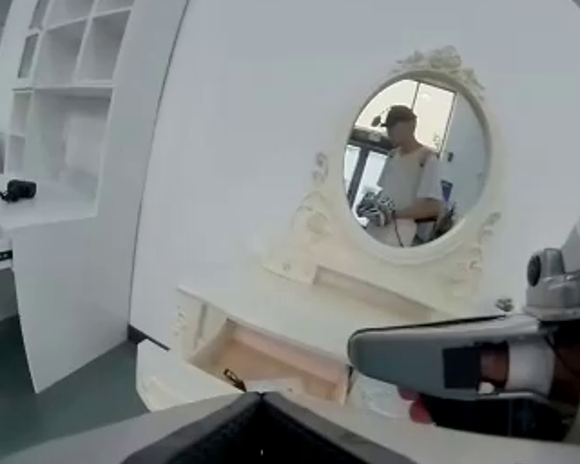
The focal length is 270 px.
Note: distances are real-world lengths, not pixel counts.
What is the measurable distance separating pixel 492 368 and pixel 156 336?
4.698ft

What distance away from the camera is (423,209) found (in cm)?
85.4

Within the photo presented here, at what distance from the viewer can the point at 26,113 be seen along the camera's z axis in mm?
997

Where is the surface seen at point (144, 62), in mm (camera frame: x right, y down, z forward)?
(-545, -678, 901)

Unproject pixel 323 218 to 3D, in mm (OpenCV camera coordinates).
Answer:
(112, -46, 916)

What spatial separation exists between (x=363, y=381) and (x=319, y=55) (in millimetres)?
988

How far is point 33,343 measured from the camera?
0.718 m

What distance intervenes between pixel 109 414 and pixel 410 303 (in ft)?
4.017

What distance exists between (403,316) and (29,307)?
4.223 ft

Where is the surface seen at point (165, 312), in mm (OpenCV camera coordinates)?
(-589, 380, 1179)

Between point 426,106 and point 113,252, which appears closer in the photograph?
point 426,106

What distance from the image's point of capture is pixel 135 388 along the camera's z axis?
39.28 inches

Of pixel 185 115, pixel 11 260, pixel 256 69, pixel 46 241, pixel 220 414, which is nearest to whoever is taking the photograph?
pixel 220 414

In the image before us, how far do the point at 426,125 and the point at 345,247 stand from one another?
47.3cm

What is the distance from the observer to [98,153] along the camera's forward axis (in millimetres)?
1194

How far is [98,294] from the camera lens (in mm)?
1017

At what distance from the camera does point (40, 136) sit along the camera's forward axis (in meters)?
1.084

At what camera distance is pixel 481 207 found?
788 millimetres

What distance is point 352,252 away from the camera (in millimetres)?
903

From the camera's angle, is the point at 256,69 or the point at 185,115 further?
the point at 185,115

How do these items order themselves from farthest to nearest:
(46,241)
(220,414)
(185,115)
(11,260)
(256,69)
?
(185,115)
(256,69)
(46,241)
(11,260)
(220,414)

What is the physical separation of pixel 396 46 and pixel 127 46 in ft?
3.015
